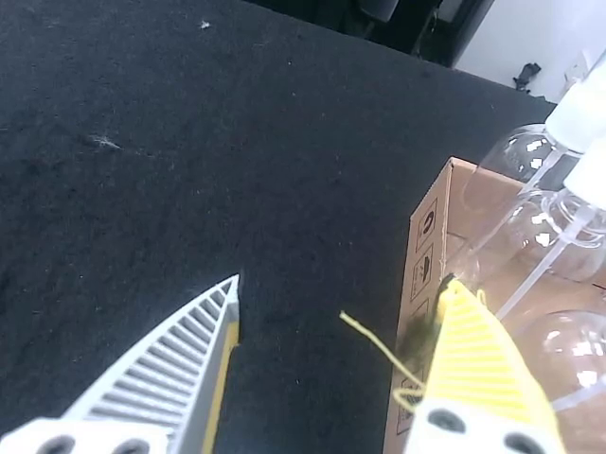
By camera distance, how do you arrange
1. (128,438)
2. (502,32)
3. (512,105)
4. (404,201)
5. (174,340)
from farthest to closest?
1. (502,32)
2. (512,105)
3. (404,201)
4. (174,340)
5. (128,438)

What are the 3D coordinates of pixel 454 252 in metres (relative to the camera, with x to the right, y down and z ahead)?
(0.094, 0.018, 0.251)

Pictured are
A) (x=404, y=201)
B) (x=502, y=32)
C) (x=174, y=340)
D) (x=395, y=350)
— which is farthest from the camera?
(x=502, y=32)

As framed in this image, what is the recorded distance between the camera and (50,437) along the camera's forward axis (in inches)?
2.53

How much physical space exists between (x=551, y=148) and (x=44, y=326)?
0.722ft

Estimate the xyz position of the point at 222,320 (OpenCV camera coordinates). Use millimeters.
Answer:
(-16, 23, 99)

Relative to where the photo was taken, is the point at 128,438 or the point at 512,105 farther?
the point at 512,105

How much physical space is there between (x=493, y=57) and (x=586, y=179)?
150.5 centimetres

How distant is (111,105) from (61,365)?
0.522 feet

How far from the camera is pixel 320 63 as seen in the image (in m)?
0.34

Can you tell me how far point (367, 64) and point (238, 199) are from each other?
0.18 m

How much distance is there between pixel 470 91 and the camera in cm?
36.3

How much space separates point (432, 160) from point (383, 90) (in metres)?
0.07

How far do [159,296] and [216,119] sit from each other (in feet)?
0.42

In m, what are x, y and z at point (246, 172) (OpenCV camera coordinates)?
(-0.027, -0.029, 0.258)

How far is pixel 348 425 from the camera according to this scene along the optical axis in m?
0.19

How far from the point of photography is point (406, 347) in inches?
7.71

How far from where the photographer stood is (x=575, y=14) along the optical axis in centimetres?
125.3

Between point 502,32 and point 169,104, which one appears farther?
point 502,32

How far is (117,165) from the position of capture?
24.0 cm

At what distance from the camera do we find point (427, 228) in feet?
0.74

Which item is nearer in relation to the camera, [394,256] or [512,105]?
[394,256]

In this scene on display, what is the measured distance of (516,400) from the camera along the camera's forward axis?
86 mm
